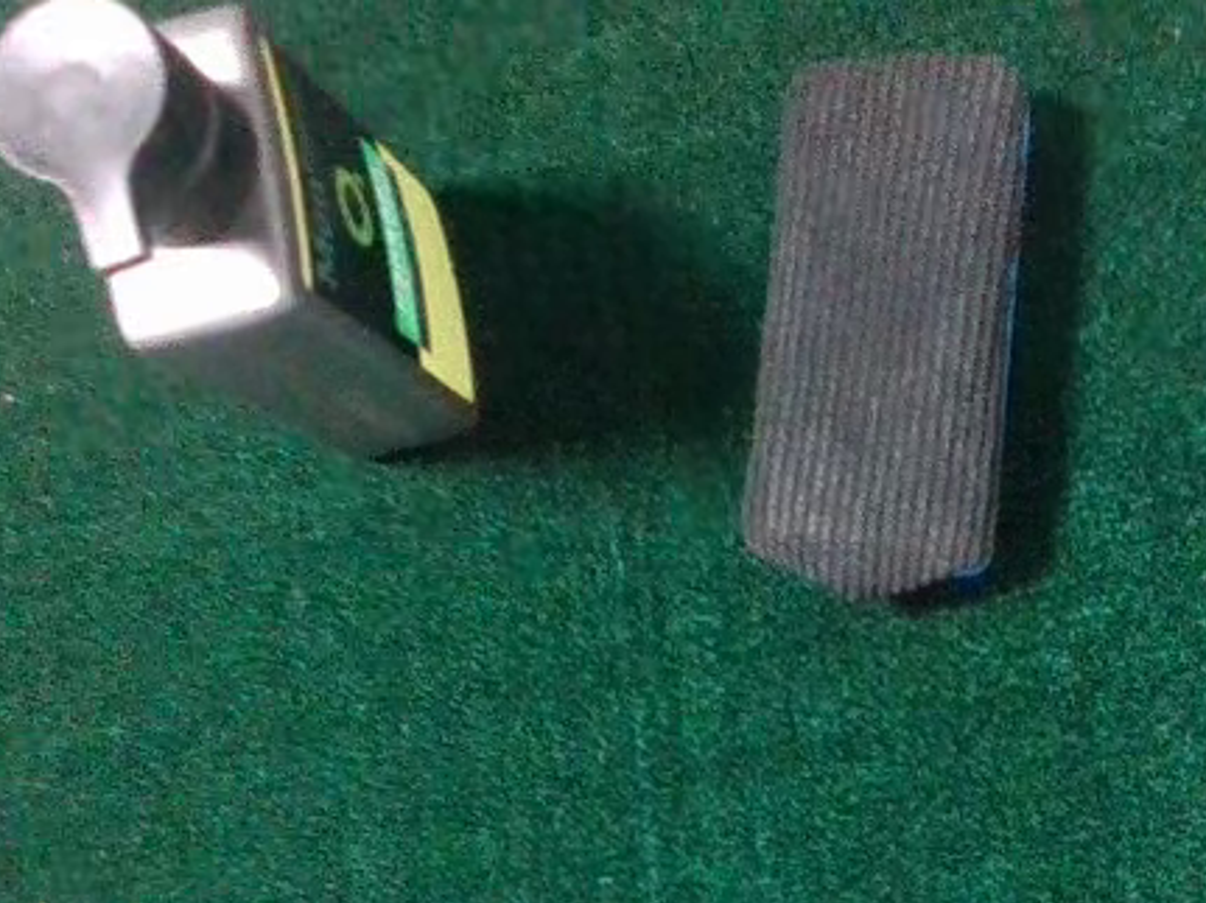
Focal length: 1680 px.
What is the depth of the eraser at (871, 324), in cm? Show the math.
Actual size ≈ 5.4 cm
Endpoints: (766, 315), (1011, 337)
Apparent size = sqrt((1011 - 766)^2 + (337 - 315)^2) = 246 px
Depth = focal length * actual size / apparent size = 1680 * 5.4 / 246 = 36.9 cm
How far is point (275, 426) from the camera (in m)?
0.41
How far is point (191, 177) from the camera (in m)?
0.29
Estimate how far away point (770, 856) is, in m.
0.39
